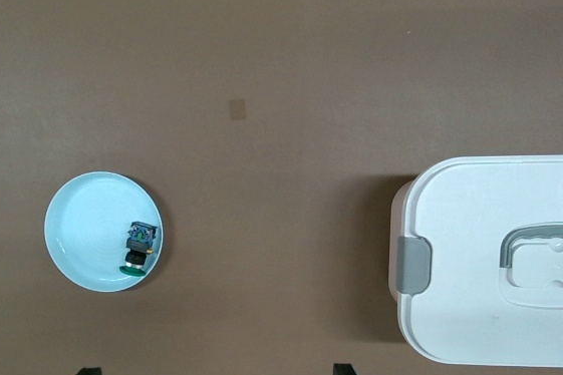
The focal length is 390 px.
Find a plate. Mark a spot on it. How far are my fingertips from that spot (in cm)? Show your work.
Where the fingertips would meet: pixel (220, 372), depth ≈ 16.4 cm
Plate: pixel (91, 214), depth ≈ 60.4 cm
Forward = object depth - fingertip depth = 60.4 - 16.4 = 44.0 cm
Right of the fingertips ≈ -22.8 cm
Down from the fingertips ≈ -8.1 cm
Distance = √(forward² + right² + down²) = √(44.0² + (-22.8)² + (-8.1)²) = 50.2 cm
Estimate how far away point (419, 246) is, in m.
0.426
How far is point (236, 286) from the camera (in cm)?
60.7
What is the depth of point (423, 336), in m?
0.440
